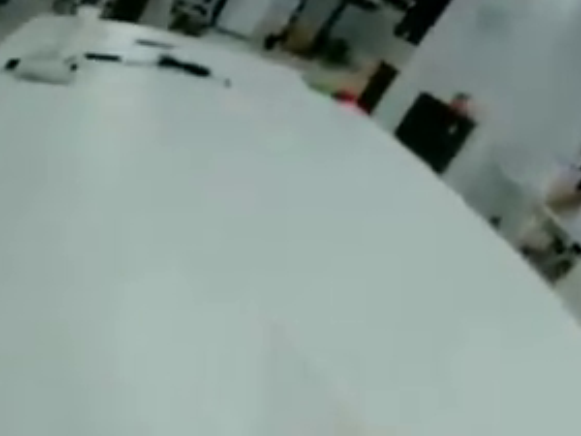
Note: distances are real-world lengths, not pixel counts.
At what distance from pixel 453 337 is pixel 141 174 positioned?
0.43 metres

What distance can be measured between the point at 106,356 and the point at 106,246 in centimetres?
12.8

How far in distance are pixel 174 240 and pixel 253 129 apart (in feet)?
1.46

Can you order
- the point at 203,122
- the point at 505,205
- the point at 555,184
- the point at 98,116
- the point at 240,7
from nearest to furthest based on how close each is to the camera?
the point at 98,116 → the point at 203,122 → the point at 555,184 → the point at 505,205 → the point at 240,7

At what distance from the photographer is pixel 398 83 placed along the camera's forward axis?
277.6 centimetres

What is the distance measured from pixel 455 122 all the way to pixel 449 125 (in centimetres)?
3.7

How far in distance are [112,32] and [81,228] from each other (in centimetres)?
102.9

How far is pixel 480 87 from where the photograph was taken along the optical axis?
2.34 m

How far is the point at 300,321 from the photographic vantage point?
0.40m

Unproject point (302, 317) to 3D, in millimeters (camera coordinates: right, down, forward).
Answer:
(11, 93, 405)

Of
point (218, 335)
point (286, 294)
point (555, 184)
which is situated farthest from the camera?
point (555, 184)

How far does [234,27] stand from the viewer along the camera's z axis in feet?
16.57

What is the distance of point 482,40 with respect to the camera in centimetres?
236.3

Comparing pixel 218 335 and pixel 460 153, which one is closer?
pixel 218 335

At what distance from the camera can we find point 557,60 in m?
2.12

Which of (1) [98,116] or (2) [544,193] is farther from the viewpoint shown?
(2) [544,193]

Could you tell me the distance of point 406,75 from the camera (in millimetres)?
2745

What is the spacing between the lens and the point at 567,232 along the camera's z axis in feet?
6.29

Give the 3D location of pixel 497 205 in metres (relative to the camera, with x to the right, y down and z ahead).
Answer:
(1.198, -0.119, 2.399)

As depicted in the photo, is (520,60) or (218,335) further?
(520,60)

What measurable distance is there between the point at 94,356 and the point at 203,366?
0.08m

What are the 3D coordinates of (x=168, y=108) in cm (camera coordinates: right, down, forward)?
(-22.0, -20.3, 74.7)

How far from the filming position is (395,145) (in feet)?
4.31
